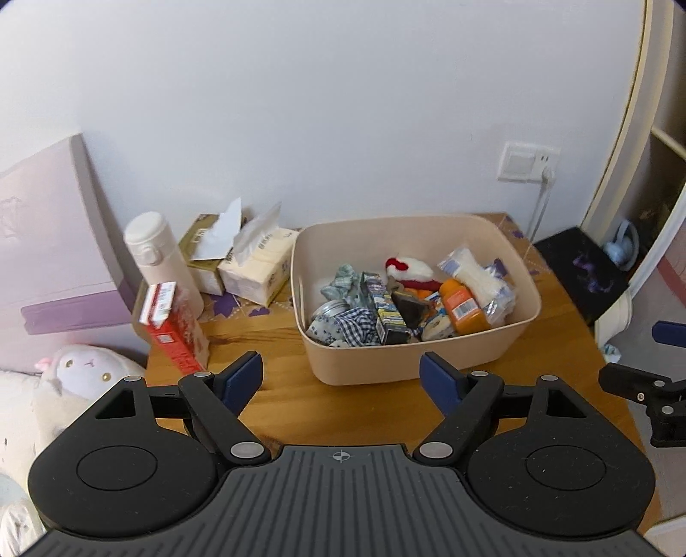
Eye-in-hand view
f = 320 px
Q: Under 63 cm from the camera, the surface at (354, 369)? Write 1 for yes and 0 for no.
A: 1
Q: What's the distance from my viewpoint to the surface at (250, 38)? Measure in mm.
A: 348 mm
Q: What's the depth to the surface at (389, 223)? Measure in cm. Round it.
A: 47 cm
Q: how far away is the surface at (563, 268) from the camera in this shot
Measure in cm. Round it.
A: 74 cm
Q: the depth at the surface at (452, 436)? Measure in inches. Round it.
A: 3 in
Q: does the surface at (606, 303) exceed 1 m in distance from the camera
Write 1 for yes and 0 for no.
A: 0
